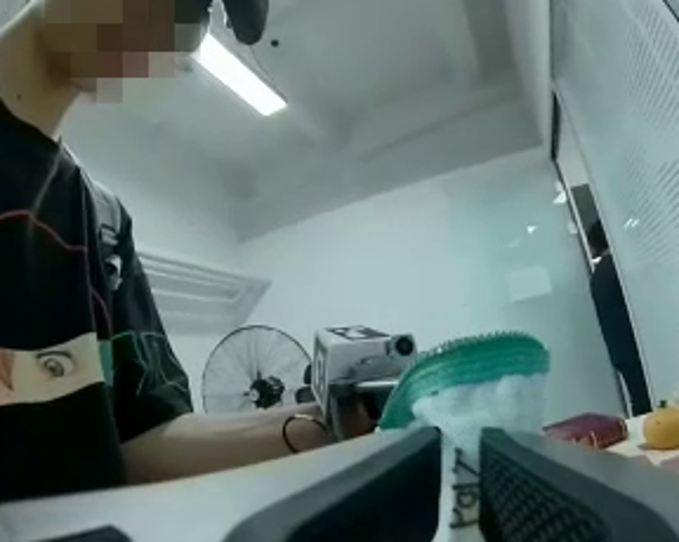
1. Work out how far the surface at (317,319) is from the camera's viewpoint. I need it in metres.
3.046 m.
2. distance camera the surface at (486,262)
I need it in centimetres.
237.3 cm.
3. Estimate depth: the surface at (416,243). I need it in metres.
2.705 m.
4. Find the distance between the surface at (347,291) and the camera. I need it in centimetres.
293.8 cm.
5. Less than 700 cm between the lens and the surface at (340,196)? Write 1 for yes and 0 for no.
1
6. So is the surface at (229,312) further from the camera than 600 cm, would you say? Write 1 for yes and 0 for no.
0
